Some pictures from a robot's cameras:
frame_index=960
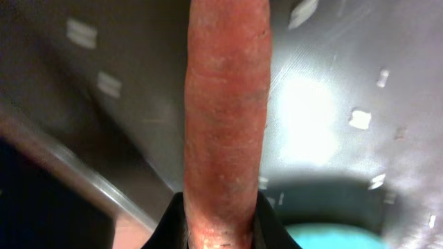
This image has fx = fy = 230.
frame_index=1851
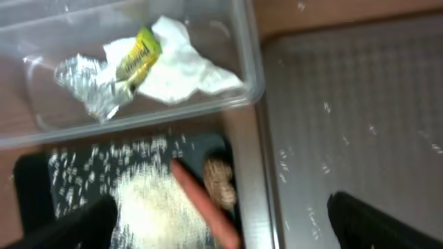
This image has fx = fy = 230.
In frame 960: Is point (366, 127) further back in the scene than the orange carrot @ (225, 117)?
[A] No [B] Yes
[B] Yes
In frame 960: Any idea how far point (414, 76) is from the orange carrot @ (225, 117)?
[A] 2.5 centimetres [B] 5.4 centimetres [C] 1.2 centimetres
[B] 5.4 centimetres
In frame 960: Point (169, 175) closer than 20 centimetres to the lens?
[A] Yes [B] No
[A] Yes
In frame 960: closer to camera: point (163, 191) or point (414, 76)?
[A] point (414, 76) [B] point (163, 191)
[A] point (414, 76)
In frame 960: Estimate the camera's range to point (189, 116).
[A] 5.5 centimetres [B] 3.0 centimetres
[A] 5.5 centimetres
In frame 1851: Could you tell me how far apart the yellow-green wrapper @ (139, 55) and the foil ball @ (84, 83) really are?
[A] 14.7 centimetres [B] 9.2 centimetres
[B] 9.2 centimetres
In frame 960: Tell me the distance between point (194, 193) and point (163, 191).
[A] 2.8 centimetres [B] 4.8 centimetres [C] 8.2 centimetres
[B] 4.8 centimetres
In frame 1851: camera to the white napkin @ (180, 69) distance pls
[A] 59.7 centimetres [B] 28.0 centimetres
[B] 28.0 centimetres
